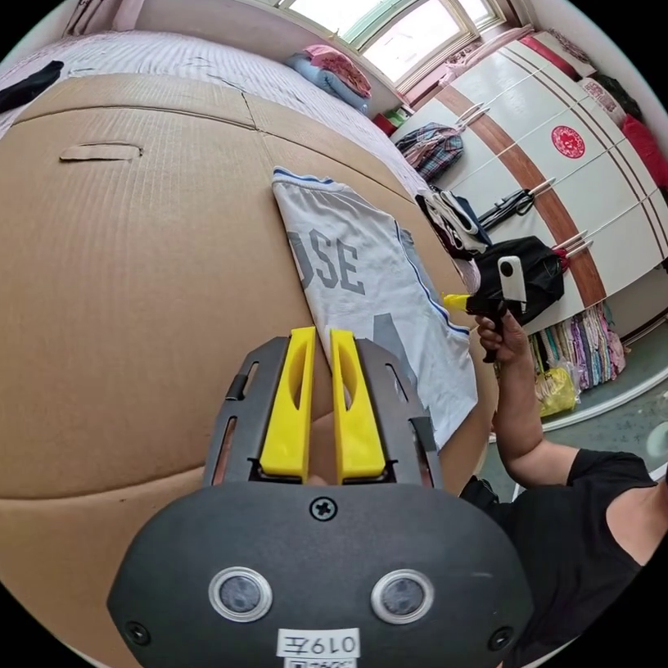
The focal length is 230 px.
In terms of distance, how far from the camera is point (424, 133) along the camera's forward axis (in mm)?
2320

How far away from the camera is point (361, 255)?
467 millimetres

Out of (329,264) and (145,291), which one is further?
(329,264)

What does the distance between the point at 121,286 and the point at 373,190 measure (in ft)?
2.812

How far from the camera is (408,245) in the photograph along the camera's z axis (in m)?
0.669

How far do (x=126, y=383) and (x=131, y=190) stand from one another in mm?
275

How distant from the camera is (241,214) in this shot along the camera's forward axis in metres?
0.322

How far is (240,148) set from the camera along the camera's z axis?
0.387 metres

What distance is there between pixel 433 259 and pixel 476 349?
390mm

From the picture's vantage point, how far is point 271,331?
283 millimetres

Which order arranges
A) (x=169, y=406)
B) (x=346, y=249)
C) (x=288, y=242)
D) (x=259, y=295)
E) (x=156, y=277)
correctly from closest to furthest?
(x=169, y=406)
(x=156, y=277)
(x=259, y=295)
(x=288, y=242)
(x=346, y=249)

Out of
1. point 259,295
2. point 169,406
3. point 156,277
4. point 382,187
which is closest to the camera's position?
point 169,406

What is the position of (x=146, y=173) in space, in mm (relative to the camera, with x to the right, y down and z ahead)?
(-287, -253, 230)

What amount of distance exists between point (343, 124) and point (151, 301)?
1759 mm

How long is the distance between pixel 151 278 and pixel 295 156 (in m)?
0.535

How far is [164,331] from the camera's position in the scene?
0.199m

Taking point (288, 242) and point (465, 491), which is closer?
point (288, 242)

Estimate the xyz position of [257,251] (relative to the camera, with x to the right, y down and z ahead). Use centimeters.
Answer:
(-11.2, -12.1, 31.5)

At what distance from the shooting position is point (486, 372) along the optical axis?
2.765ft

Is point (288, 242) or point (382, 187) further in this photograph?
point (382, 187)

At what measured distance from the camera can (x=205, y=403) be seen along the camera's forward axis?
0.202 m

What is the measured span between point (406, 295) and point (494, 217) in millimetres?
2859

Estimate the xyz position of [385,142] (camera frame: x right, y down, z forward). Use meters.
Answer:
(0.534, -1.858, 1.765)
